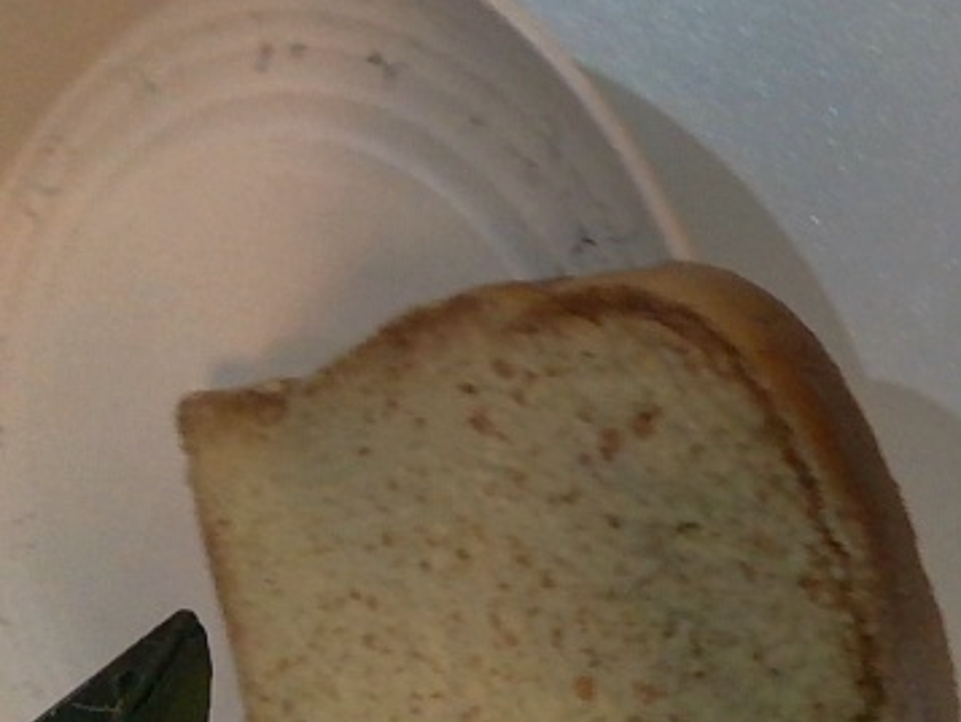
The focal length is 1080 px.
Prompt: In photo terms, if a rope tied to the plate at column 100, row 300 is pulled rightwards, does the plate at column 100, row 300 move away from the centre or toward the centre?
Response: toward the centre

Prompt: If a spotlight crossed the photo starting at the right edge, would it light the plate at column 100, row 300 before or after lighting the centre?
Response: after

